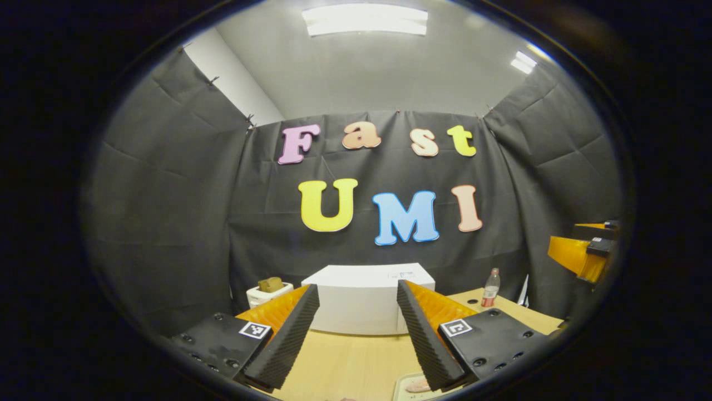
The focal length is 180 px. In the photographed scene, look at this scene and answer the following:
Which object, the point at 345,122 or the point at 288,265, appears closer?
the point at 288,265

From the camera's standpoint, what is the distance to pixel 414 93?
6.439ft

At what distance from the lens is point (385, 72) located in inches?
67.70

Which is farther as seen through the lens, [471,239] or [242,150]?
[242,150]

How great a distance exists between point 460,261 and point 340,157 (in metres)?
1.051

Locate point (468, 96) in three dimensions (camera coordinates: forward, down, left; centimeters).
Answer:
(169.7, -174.2, -159.2)

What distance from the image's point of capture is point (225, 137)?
3.166ft

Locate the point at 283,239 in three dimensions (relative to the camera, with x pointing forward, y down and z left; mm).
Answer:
(951, 231, 422)

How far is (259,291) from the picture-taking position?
0.596 m

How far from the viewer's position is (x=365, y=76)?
1848mm

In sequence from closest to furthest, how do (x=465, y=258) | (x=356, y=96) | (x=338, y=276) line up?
1. (x=338, y=276)
2. (x=465, y=258)
3. (x=356, y=96)

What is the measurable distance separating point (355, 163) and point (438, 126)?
777mm

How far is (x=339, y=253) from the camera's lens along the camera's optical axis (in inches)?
36.81

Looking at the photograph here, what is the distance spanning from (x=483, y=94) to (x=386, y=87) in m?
1.446

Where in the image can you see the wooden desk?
[356,362]

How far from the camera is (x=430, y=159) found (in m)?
1.080

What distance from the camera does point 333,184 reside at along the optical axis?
1.055 metres

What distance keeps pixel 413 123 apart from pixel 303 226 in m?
1.151
